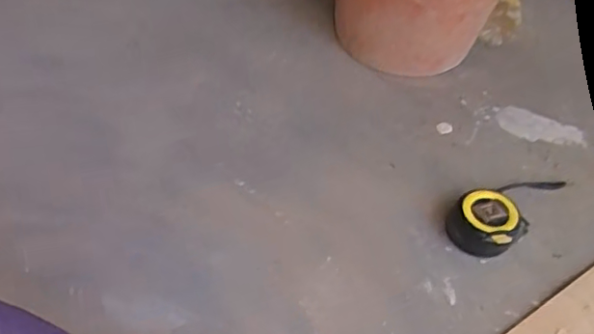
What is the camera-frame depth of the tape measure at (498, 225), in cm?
64.2
